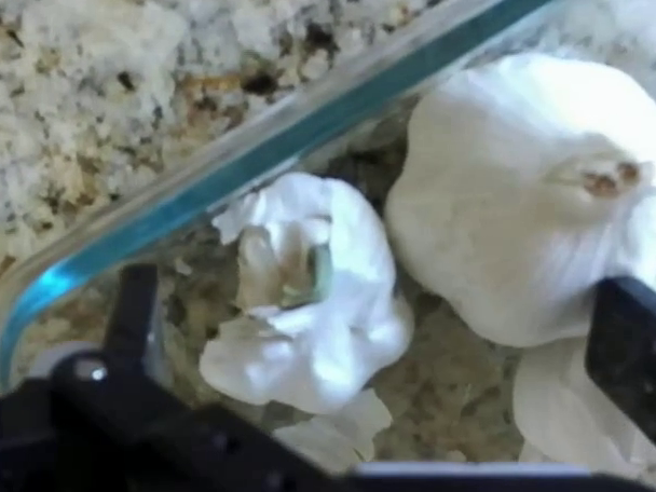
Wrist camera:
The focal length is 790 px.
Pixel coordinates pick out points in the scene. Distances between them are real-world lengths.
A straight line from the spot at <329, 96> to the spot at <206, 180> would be 3.6 centimetres long.
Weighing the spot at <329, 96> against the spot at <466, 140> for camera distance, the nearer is the spot at <466, 140>.
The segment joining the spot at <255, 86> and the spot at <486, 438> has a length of 11.1 centimetres.
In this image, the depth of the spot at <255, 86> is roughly 18.9 centimetres.
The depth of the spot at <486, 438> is 21.8 centimetres.
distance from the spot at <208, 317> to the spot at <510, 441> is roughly 8.7 centimetres
